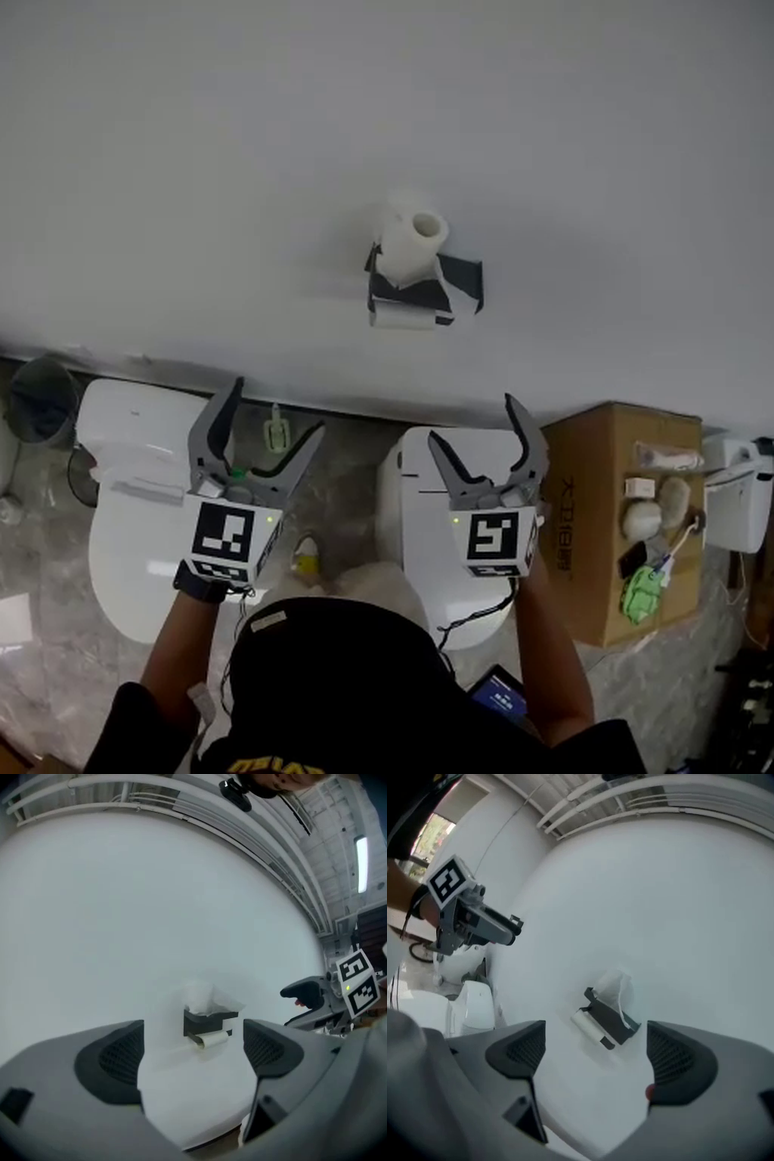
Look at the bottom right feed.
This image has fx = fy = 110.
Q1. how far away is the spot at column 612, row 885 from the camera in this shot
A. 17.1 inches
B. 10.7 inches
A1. A

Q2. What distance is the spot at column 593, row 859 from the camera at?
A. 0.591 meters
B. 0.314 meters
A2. A

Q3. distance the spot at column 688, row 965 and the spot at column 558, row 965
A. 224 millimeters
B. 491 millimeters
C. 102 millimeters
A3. B

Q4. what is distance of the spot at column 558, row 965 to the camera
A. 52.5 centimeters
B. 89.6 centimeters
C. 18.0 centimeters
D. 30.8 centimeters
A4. A

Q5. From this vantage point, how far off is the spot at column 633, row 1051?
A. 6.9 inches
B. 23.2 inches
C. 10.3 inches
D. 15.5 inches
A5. C

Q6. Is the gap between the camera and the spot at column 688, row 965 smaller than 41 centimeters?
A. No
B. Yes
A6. B

